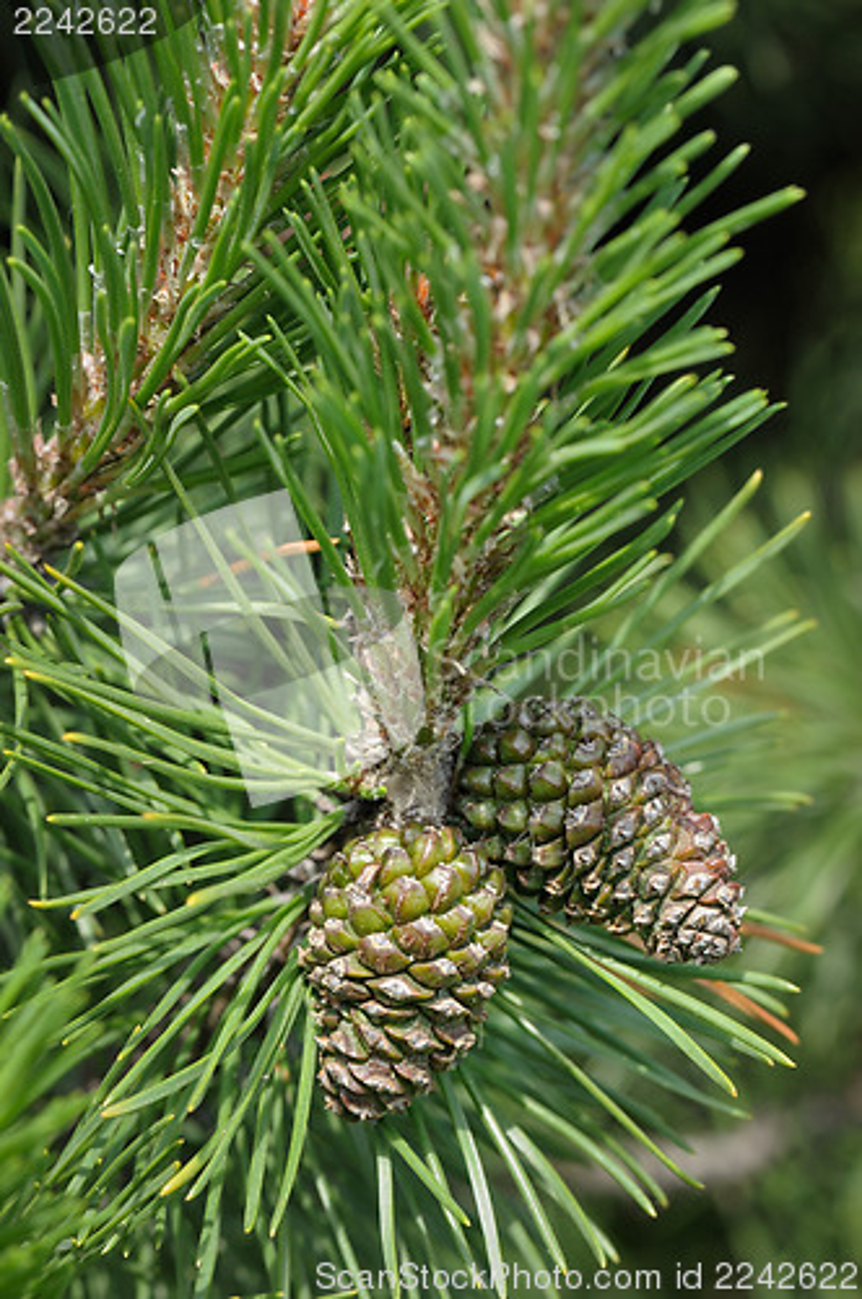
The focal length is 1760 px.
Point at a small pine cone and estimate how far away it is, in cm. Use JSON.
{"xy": [401, 962], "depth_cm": 22.1}
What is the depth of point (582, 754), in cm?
23.0
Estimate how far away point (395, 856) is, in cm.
22.3
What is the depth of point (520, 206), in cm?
19.0
